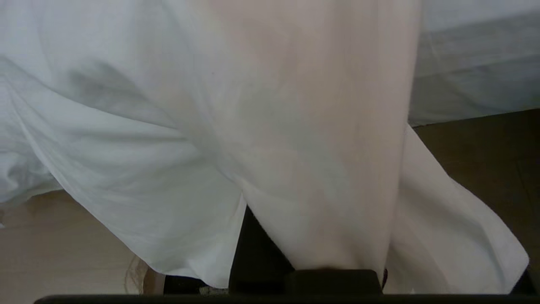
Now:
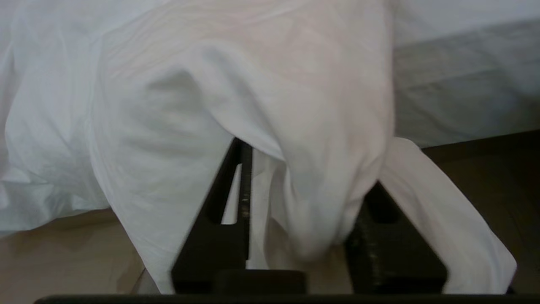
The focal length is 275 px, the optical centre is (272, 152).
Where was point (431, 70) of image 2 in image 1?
[481, 52]
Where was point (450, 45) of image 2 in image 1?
[512, 25]
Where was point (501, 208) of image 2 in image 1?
[511, 165]
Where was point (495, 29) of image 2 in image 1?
out of view
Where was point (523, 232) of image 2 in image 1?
[529, 189]
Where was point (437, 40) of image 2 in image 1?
[497, 20]
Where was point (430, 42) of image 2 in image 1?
[488, 22]
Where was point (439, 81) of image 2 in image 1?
[487, 63]
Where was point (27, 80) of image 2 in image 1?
out of view
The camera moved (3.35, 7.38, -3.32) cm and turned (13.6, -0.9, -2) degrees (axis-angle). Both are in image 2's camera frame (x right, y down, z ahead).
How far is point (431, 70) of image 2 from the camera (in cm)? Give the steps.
Match in image 1: (481, 52)
Lens distortion: small
Without the rotation = (481, 52) rotated by (-13.6, 0.9, 2) degrees = (479, 127)
Parallax in y = 127 - 70 = 57 px
Pixels from centre = 127 - 152 = -25 px
Depth = (focal length * move down - pixels from centre * move ahead) / parallax = (275 * 7.38 - (-25) * (-3.32)) / 57 = (2029.5 - 83) / 57 = 1946.5 / 57 = 34.1 cm
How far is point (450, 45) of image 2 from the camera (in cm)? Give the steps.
Match in image 1: (512, 25)
Lens distortion: small
Without the rotation = (512, 25) rotated by (-13.6, 0.9, 2) degrees = (505, 104)
Parallax in y = 104 - 45 = 59 px
Pixels from centre = 104 - 152 = -48 px
Depth = (focal length * move down - pixels from centre * move ahead) / parallax = (275 * 7.38 - (-48) * (-3.32)) / 59 = (2029.5 - 159.36) / 59 = 1870.14 / 59 = 31.7 cm
